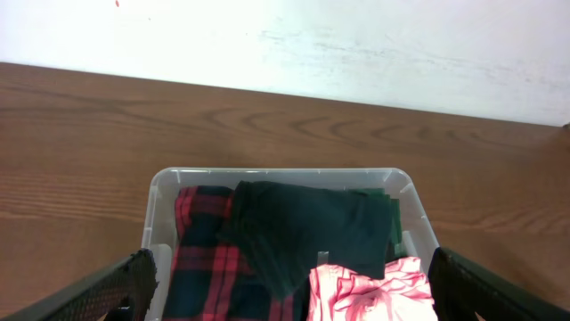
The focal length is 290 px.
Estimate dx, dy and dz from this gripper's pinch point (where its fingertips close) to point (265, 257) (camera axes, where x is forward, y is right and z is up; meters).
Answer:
(0.240, -0.023, -0.077)

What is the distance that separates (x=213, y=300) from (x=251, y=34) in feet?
1.628

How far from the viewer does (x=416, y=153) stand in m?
0.685

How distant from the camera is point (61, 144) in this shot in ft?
1.721

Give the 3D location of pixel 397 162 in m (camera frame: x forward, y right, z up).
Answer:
(0.657, 0.252, -0.003)

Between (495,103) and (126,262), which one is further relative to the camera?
(495,103)

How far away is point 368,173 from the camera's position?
452mm

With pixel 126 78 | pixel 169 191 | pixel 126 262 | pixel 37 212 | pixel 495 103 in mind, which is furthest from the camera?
pixel 495 103

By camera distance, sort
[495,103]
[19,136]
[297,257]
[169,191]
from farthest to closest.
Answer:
[495,103]
[19,136]
[169,191]
[297,257]

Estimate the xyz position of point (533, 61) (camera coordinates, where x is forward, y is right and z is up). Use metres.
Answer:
(0.691, 0.594, 0.239)

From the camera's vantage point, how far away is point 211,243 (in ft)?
1.172

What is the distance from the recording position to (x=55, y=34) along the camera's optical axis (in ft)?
1.860

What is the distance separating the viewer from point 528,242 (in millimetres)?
598

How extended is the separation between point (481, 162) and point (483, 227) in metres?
0.192

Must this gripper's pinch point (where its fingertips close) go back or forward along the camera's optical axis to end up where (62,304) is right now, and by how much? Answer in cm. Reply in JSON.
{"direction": "back", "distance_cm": 3.6}

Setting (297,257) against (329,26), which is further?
(329,26)

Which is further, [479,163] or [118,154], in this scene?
[479,163]

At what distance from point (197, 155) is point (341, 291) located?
37.1 centimetres

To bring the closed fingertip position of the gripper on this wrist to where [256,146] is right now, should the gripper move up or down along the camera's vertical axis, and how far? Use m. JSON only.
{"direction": "up", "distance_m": 0.064}

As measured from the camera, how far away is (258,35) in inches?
23.46

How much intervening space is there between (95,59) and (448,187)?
2.691 ft

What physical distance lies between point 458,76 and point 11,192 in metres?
0.941

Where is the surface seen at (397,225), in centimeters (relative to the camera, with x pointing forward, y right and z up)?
(42.0, 16.1, -9.3)

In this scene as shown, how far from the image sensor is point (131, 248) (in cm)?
44.8

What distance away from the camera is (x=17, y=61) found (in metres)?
0.611

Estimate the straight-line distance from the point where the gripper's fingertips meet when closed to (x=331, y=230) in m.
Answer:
0.265

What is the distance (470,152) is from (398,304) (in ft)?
1.811
